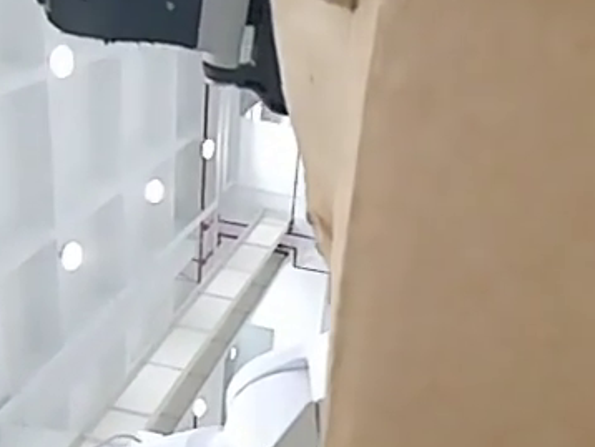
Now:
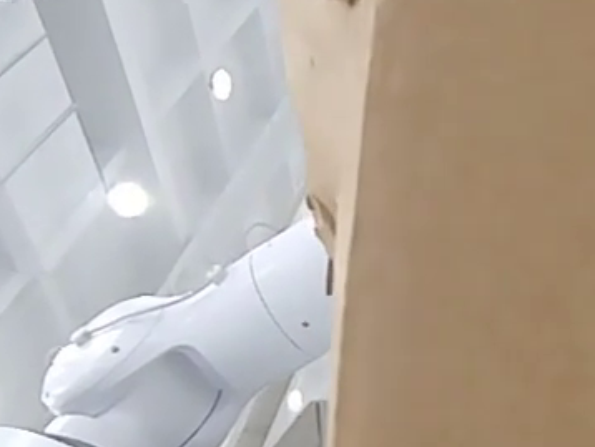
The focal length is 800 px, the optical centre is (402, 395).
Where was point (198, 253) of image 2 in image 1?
[14, 413]
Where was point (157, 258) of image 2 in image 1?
out of view
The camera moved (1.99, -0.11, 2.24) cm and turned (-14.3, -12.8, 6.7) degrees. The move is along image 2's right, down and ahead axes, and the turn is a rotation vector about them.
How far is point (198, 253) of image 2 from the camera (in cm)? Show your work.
Same point in image 1: (14, 413)
Lens distortion: small
Corrected for the turn = (14, 413) rotated by (14.3, 12.8, -6.7) degrees = (205, 249)
Parallax in x = 205 - 198 = 7 px, too small to triangulate
Estimated depth ~ 564.9 cm
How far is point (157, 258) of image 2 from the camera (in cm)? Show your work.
Same point in image 1: out of view, so can't triangulate
Estimated depth ~ 534.3 cm
